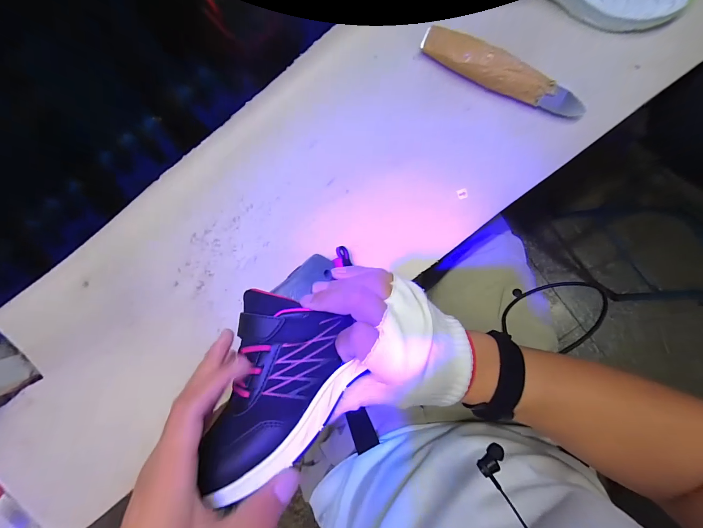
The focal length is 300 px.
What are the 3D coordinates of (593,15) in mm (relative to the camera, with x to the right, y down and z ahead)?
(236, -243, 297)

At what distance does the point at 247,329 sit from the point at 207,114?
0.32 metres

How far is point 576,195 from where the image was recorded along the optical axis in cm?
89.0

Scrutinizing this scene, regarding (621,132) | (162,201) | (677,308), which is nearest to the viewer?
(162,201)

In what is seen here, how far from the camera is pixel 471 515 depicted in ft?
0.81

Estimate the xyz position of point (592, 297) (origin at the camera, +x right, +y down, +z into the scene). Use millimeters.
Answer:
(759, 107, 962)

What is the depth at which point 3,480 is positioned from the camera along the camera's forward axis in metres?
0.36

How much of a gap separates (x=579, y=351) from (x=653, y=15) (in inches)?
41.06

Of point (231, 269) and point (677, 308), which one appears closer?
point (231, 269)

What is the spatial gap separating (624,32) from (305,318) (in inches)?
16.09

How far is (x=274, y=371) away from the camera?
23.3 centimetres

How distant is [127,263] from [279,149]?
214 millimetres

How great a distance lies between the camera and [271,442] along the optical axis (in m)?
0.22

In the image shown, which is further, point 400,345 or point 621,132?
point 621,132

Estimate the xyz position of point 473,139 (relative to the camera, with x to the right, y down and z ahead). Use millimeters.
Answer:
(122, -126, 307)

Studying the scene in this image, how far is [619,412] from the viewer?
0.839ft

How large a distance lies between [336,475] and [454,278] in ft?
1.05

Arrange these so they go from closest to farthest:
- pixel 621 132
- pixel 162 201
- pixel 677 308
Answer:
pixel 162 201, pixel 621 132, pixel 677 308

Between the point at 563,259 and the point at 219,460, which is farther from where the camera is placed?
the point at 563,259

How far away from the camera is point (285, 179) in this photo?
327 millimetres

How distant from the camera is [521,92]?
29.2 centimetres

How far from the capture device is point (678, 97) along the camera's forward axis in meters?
0.87

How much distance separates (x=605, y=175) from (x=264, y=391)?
1.04 m
